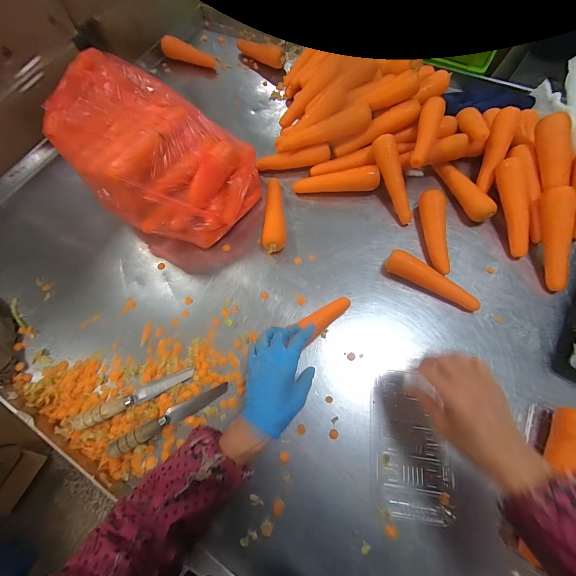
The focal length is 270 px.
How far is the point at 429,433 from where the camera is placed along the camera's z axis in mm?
418

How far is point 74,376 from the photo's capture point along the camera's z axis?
1.617 ft

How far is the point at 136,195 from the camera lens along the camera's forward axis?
0.475m

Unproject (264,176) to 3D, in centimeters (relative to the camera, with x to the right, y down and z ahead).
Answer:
(-5.6, -26.8, 64.3)

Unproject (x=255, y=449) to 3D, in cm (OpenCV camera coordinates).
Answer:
(-3.9, 19.4, 32.2)

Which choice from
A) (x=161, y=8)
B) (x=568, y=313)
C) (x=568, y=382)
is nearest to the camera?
(x=568, y=382)

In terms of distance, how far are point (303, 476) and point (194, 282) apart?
0.400m

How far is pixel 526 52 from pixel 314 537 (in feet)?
7.605

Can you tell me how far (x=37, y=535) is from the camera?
1019 mm

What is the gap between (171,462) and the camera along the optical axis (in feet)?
1.041

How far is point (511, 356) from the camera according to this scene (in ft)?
1.546

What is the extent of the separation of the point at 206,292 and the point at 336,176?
0.375 metres

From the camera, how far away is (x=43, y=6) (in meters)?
0.641

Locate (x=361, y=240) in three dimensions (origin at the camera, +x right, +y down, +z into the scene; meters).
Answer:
(0.157, -0.103, 0.576)

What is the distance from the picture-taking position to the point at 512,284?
52.0 centimetres

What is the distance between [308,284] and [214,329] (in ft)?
0.670

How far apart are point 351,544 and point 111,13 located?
1333 millimetres

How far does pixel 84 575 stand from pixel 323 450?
30.5 centimetres

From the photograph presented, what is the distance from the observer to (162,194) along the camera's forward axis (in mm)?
489

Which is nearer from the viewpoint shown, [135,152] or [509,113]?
[135,152]

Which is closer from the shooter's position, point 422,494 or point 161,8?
point 422,494

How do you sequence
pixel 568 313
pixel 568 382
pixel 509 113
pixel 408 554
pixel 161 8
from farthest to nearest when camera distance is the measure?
1. pixel 161 8
2. pixel 509 113
3. pixel 568 313
4. pixel 568 382
5. pixel 408 554

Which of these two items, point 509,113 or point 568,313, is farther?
point 509,113
